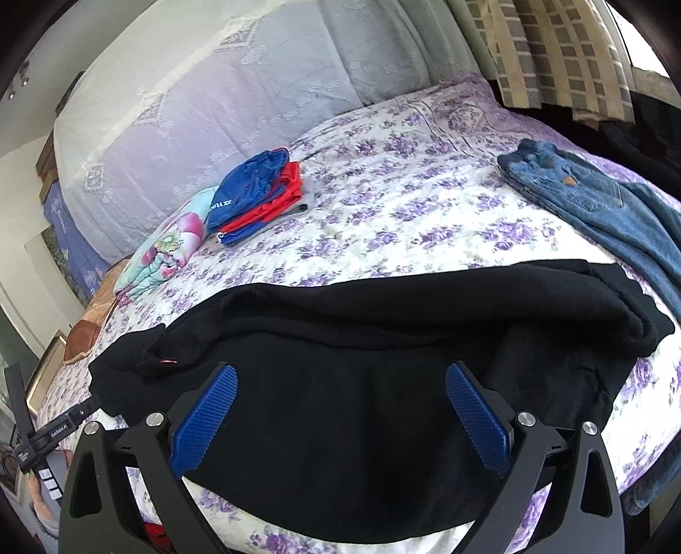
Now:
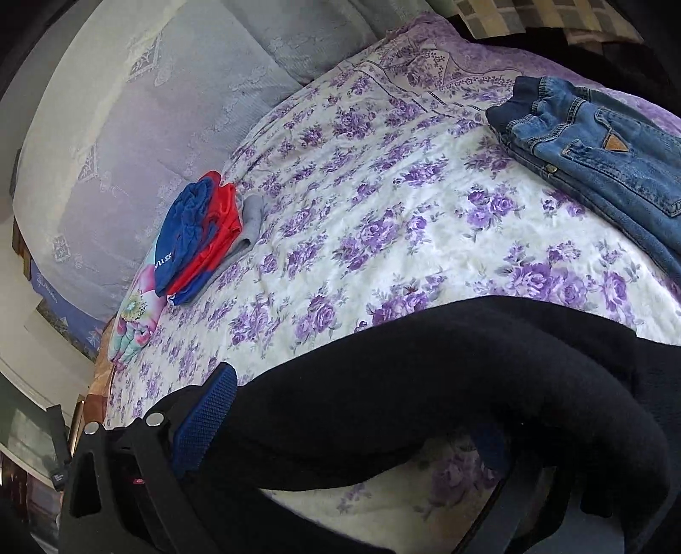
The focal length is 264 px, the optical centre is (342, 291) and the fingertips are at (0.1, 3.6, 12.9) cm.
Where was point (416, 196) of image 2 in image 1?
[446, 193]
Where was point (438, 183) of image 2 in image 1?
[460, 190]
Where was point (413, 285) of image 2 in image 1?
[445, 226]
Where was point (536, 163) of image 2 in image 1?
[519, 186]
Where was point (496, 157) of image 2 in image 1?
[497, 182]
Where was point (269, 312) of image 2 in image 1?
[336, 242]
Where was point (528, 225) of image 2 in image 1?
[507, 211]
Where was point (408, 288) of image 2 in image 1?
[442, 227]
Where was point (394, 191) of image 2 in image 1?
[432, 190]
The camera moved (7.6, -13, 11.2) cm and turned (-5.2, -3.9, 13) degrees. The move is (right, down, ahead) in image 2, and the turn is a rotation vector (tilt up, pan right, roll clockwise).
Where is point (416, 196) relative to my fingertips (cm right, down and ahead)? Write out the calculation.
In image 1: (446, 193)
Lens distortion: too large to triangulate
Depth by eye: about 23.2 cm
Right of the camera: about 7.0 cm
Down from the camera: about -9.0 cm
Offset = (right, down, depth) - fingertips = (7.0, -9.0, 23.2) - (0.1, 3.6, 12.9) = (6.9, -12.6, 10.3) cm
If I closed now, would that point be between the fingertips? no
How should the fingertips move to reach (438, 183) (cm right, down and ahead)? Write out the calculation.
In image 1: (460, 190)
Lens distortion: too large to triangulate
Depth by eye: about 22.3 cm
Right of the camera: about 9.1 cm
Down from the camera: about -10.2 cm
Offset = (right, down, depth) - fingertips = (9.1, -10.2, 22.3) - (0.1, 3.6, 12.9) = (9.0, -13.8, 9.4) cm
If I closed now, would that point be between the fingertips? no
